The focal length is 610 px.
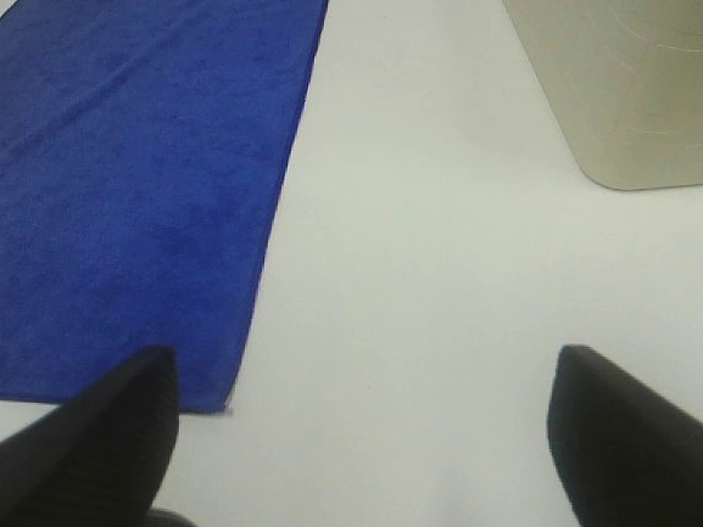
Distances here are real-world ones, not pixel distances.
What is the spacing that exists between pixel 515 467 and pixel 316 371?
0.134 m

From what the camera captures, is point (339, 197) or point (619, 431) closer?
point (619, 431)

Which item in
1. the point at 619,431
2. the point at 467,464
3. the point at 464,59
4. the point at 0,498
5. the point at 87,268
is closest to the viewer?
the point at 0,498

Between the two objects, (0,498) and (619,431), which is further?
(619,431)

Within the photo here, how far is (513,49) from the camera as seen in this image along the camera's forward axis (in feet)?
1.951

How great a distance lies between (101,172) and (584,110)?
15.21 inches

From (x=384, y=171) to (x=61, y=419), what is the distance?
43.0cm

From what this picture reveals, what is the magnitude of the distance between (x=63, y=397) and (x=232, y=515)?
13.2 centimetres

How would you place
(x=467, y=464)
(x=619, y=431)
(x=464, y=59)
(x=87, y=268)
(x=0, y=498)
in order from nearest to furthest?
(x=0, y=498), (x=619, y=431), (x=467, y=464), (x=87, y=268), (x=464, y=59)

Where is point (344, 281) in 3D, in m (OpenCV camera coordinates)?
(-0.005, 0.013, 0.440)

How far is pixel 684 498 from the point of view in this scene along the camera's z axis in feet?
0.254

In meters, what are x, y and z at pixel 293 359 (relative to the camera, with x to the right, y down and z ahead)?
(-0.038, 0.063, 0.407)

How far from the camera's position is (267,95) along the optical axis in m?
0.562

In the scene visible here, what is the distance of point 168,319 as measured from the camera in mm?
426

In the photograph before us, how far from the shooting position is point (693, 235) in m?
0.444

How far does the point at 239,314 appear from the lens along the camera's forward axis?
1.402 ft

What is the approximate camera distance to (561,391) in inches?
4.57

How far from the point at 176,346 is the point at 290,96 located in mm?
262

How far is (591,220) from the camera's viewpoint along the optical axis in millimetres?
461

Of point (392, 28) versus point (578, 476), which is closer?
point (578, 476)

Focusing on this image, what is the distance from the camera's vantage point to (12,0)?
2.171 ft

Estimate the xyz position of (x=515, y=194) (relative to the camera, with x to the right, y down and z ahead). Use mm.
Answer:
(131, -55, 482)

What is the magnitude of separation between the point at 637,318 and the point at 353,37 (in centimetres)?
38.8
